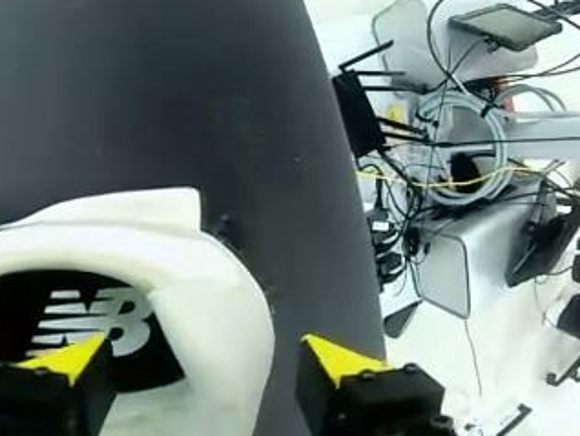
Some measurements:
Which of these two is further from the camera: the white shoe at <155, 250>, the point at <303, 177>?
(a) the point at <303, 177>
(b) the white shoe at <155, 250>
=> (a) the point at <303, 177>
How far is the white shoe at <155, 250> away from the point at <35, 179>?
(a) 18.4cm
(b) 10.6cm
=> (b) 10.6cm
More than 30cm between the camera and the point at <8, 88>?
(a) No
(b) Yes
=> (a) No
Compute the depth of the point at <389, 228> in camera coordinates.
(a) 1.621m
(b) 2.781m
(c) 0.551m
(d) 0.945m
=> (d) 0.945m
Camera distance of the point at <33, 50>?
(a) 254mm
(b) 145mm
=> (b) 145mm
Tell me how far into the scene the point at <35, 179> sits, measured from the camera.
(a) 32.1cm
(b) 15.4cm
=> (b) 15.4cm
